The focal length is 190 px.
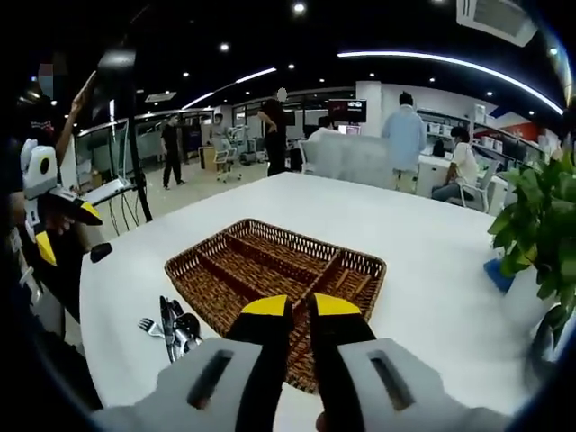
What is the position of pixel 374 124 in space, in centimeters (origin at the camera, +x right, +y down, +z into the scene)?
(211.8, -235.0, 456.7)

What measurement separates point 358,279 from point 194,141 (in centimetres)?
663.8

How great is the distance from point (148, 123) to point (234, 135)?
124.82 inches

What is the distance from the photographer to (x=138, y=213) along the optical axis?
242.1cm

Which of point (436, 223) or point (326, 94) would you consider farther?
point (326, 94)

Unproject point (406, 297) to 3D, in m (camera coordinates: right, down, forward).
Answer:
(0.199, 0.161, 0.281)

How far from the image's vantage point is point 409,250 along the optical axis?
0.410m

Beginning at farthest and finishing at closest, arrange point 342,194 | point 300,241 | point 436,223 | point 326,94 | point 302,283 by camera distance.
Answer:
point 326,94
point 342,194
point 436,223
point 300,241
point 302,283

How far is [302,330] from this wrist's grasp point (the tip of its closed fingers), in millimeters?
162

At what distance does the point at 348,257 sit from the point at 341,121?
283.9 cm

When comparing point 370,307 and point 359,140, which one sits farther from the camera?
point 359,140

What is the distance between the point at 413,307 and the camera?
0.844 ft

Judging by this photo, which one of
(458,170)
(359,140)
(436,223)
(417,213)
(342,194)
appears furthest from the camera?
(458,170)

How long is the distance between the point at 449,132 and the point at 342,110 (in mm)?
2812

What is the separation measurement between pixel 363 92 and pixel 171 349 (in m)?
5.869

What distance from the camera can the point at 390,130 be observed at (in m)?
1.883

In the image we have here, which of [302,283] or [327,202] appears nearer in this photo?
[302,283]

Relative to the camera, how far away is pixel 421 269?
343 mm

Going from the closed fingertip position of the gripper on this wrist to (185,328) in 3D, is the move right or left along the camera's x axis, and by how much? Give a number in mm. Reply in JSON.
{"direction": "left", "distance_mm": 187}

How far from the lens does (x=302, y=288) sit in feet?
1.033

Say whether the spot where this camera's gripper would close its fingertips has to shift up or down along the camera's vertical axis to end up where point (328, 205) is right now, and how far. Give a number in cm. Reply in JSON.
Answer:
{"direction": "up", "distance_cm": 7.1}

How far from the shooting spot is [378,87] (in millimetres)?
4098

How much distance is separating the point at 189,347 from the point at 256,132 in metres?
6.192

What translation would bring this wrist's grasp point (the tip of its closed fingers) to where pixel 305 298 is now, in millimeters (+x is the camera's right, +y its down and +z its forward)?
(0, 72, 126)

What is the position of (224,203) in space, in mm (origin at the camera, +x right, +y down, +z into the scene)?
(-288, -24, 709)

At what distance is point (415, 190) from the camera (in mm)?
2250

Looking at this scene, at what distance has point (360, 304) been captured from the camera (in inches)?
10.86
